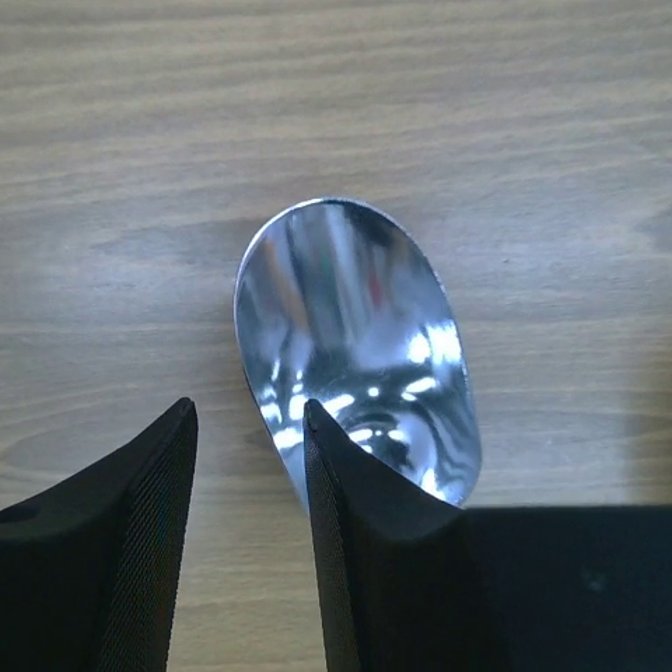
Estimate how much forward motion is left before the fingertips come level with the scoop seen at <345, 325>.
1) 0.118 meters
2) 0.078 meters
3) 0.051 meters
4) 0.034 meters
4) 0.034 meters
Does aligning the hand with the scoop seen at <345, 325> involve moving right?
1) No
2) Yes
2) Yes
